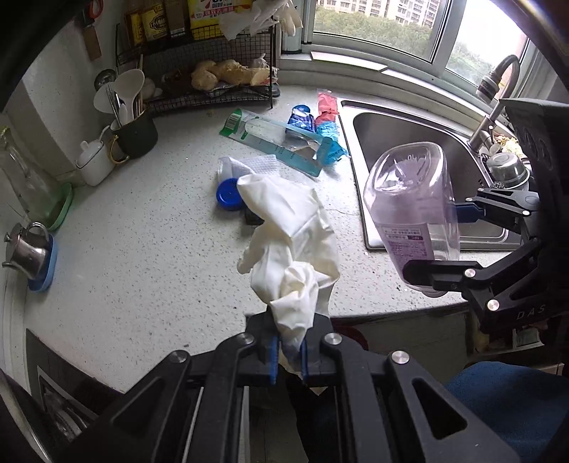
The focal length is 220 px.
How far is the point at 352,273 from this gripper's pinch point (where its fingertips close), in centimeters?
15.9

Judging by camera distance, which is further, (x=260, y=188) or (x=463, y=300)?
(x=463, y=300)

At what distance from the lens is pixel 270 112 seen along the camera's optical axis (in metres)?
0.414

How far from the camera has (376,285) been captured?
26.0cm

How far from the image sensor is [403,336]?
0.920 metres

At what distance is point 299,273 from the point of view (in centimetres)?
9.6

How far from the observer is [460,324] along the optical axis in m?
0.936

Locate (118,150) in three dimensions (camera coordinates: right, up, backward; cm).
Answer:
(-33.8, 18.0, -31.3)

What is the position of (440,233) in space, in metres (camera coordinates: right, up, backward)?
(0.086, 0.004, -0.101)

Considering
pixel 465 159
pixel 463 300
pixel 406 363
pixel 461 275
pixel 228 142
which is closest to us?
pixel 406 363

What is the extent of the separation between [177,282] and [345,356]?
245 millimetres

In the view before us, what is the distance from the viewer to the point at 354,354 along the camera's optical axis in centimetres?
6.8

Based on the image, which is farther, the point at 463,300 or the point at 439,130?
the point at 439,130

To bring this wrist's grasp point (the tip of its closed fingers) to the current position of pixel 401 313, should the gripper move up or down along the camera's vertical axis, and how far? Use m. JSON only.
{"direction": "down", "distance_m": 0.064}

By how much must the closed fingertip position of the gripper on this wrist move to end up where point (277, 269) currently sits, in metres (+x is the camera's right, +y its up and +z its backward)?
(-0.004, 0.021, 0.032)

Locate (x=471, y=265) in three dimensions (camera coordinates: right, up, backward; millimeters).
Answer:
(103, -14, -89)

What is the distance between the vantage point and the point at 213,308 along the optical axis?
242mm

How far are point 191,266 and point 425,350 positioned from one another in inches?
47.15

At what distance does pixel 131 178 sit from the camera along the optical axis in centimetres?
32.7

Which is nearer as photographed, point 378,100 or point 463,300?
point 463,300

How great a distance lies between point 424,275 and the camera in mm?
112

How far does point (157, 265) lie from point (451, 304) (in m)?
0.428

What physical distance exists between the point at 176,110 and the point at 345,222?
47.9 centimetres

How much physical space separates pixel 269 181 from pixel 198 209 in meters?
0.225

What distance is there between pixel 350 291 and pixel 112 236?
37.1 centimetres

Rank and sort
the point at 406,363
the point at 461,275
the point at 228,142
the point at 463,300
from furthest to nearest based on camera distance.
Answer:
1. the point at 228,142
2. the point at 463,300
3. the point at 461,275
4. the point at 406,363

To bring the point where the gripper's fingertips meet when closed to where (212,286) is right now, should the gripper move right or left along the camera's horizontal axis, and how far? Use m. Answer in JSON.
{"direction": "left", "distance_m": 0.091}
